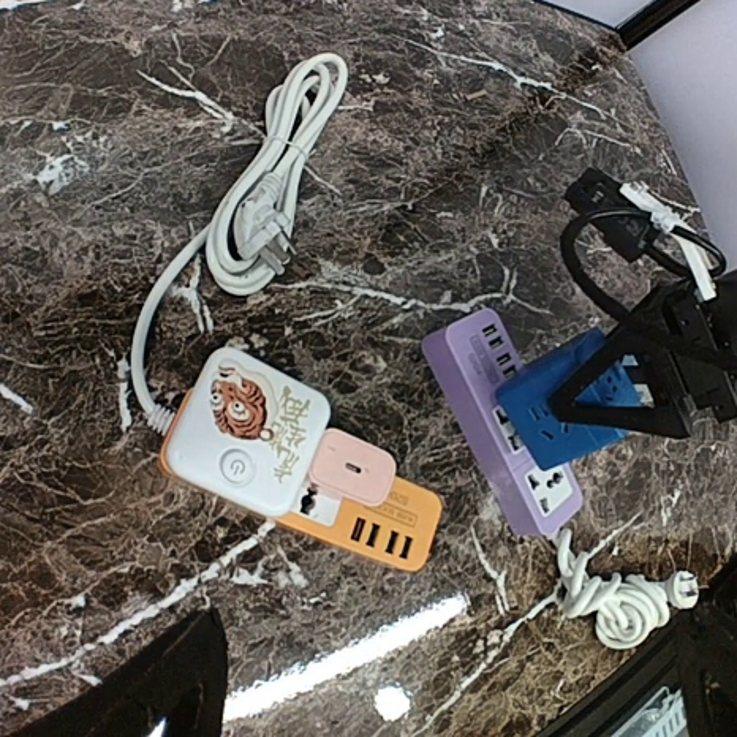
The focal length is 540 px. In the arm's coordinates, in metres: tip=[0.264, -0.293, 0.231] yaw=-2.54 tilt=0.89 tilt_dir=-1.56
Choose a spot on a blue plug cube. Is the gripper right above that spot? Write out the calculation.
Blue plug cube: pixel (555, 443)
Going straight down, the gripper lands at: (230, 556)
Offset right in the picture ≈ 0.170 m
Offset up in the picture ≈ 0.067 m
Picture right, in the arm's axes = (cos(yaw), sin(yaw)) = (cos(-2.54), sin(-2.54)) = (-0.824, -0.566)
Picture up, in the arm's axes = (-sin(yaw), cos(yaw)) = (0.566, -0.824)
Move = offset right × picture right + offset up × picture up = 0.170 × (-0.824, -0.566) + 0.067 × (0.566, -0.824) = (-0.102, -0.151) m
Target = tip + move = (0.264, -0.293) + (-0.102, -0.151) = (0.162, -0.444) m
Distance to move = √((-0.102)² + (-0.151)²) = 0.182 m
Lined up (within 0.02 m)? 0.182 ≥ 0.02, so no
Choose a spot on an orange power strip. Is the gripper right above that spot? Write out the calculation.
Orange power strip: pixel (393, 532)
Going straight down, the gripper lands at: (230, 556)
Offset right in the picture ≈ 0.085 m
Offset up in the picture ≈ 0.017 m
Picture right, in the arm's axes = (cos(yaw), sin(yaw)) = (cos(-2.54), sin(-2.54)) = (-0.824, -0.566)
Picture up, in the arm's axes = (-sin(yaw), cos(yaw)) = (0.566, -0.824)
Move = offset right × picture right + offset up × picture up = 0.085 × (-0.824, -0.566) + 0.017 × (0.566, -0.824) = (-0.060, -0.062) m
Target = tip + move = (0.264, -0.293) + (-0.060, -0.062) = (0.204, -0.355) m
Distance to move = √((-0.060)² + (-0.062)²) = 0.086 m
Lined up (within 0.02 m)? 0.086 ≥ 0.02, so no
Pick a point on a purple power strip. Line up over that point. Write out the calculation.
Purple power strip: pixel (470, 356)
Going straight down, the gripper lands at: (230, 556)
Offset right in the picture ≈ 0.139 m
Offset up in the picture ≈ 0.127 m
Picture right, in the arm's axes = (cos(yaw), sin(yaw)) = (cos(-2.54), sin(-2.54)) = (-0.824, -0.566)
Picture up, in the arm's axes = (-sin(yaw), cos(yaw)) = (0.566, -0.824)
Move = offset right × picture right + offset up × picture up = 0.139 × (-0.824, -0.566) + 0.127 × (0.566, -0.824) = (-0.043, -0.183) m
Target = tip + move = (0.264, -0.293) + (-0.043, -0.183) = (0.221, -0.476) m
Distance to move = √((-0.043)² + (-0.183)²) = 0.188 m
Lined up to begin with (within 0.02 m)? 0.188 ≥ 0.02, so no
